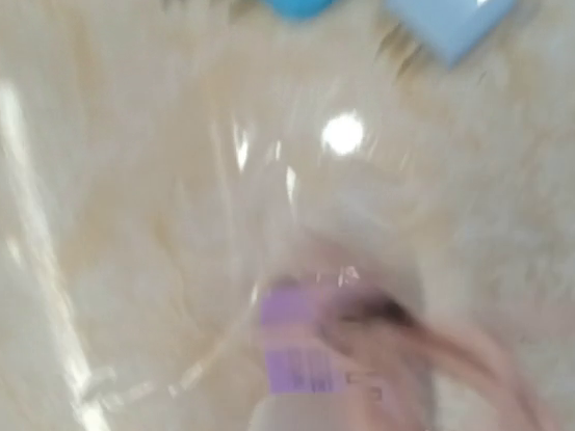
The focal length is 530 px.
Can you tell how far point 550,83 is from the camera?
22.8 cm from the camera.
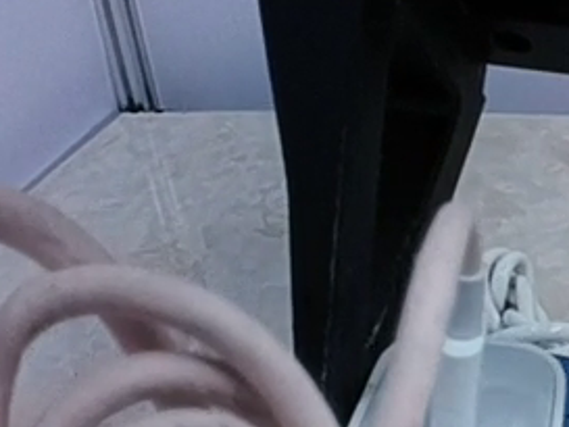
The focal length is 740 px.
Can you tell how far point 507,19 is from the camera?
11.5 cm from the camera.
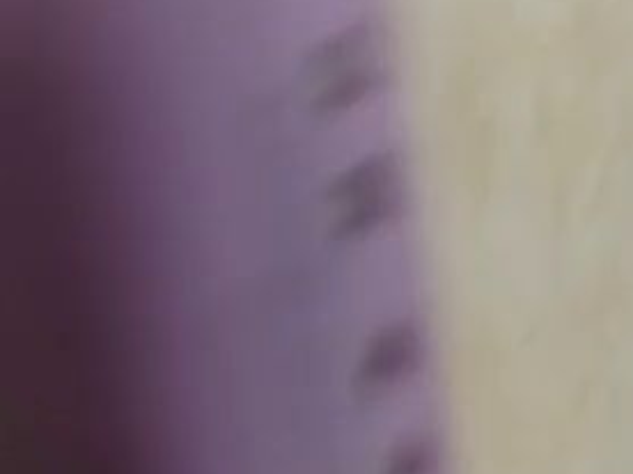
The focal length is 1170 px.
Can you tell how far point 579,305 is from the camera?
17.8 cm from the camera.
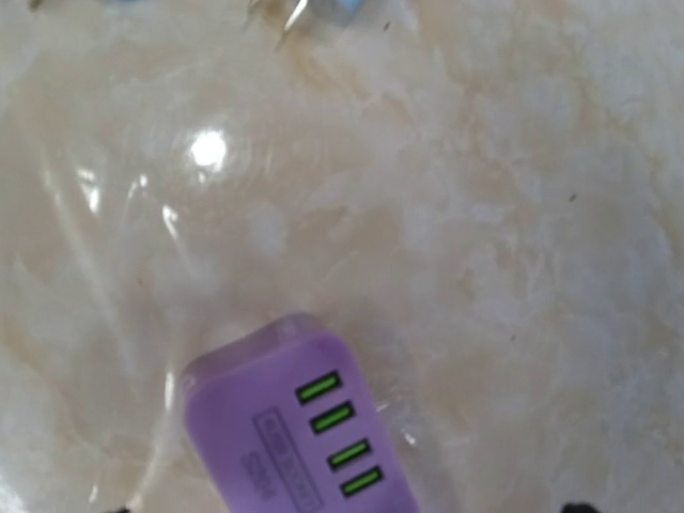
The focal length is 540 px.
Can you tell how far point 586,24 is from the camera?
20.7 cm from the camera.
